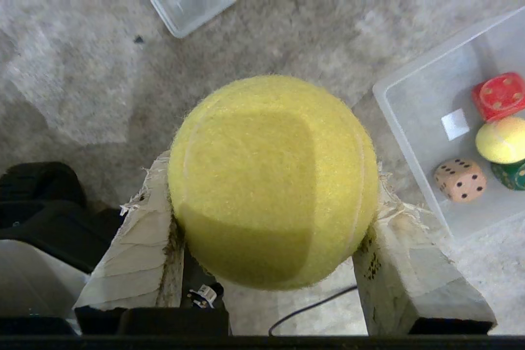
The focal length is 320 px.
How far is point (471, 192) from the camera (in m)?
0.450
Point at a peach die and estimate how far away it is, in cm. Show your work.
Pixel: (459, 179)
Opposite edges: (448, 159), (472, 199)
Size in pixels = sqrt((472 - 448)^2 + (199 - 159)^2) = 47 px
Actual size ≈ 6.7 cm
Distance from the camera = focal length * actual size / size in pixels = 320 * 6.7 / 47 = 45.6 cm
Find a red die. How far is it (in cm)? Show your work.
Pixel: (502, 95)
Opposite edges: (493, 77), (510, 115)
Size in pixels = sqrt((510 - 493)^2 + (115 - 77)^2) = 42 px
Actual size ≈ 5.4 cm
Distance from the camera = focal length * actual size / size in pixels = 320 * 5.4 / 42 = 41.1 cm
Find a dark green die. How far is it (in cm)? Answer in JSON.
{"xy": [522, 171], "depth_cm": 43.5}
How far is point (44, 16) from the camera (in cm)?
43.8
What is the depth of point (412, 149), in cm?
48.3
